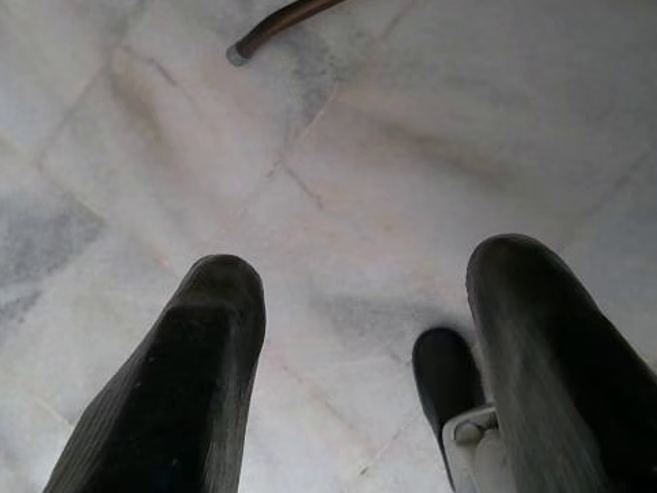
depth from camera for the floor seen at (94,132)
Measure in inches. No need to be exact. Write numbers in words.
Twenty-nine inches

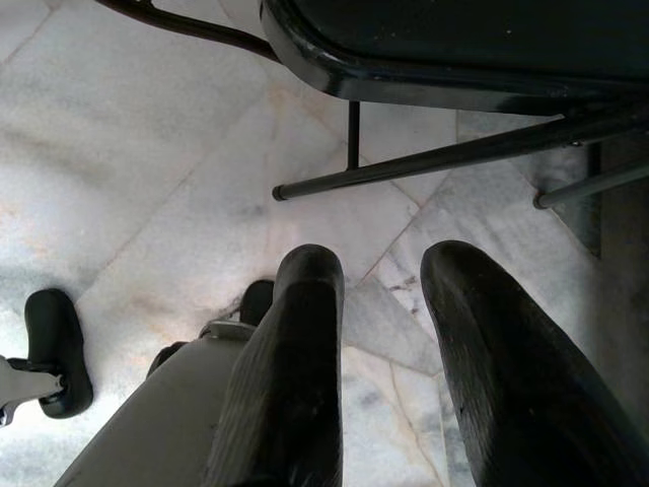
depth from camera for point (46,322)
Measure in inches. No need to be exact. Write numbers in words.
Twenty-four inches

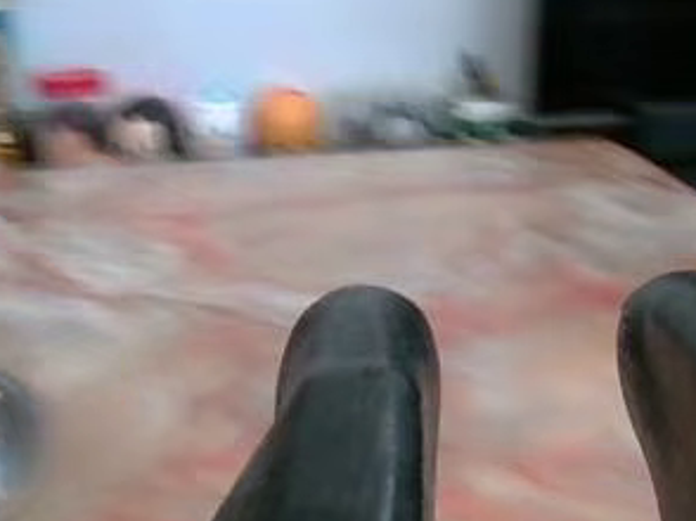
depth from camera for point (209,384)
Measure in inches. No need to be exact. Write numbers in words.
Eighteen inches

